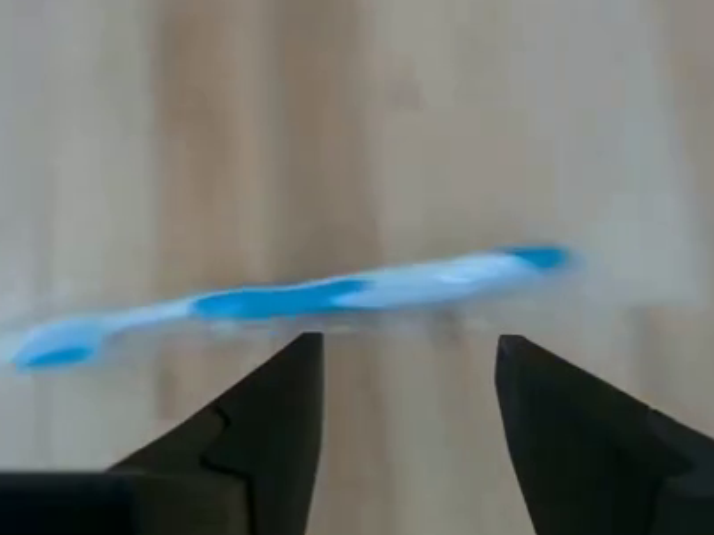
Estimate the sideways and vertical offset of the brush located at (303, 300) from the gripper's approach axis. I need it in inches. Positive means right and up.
-1.1, -1.0
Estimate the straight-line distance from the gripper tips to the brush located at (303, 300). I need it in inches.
3.5
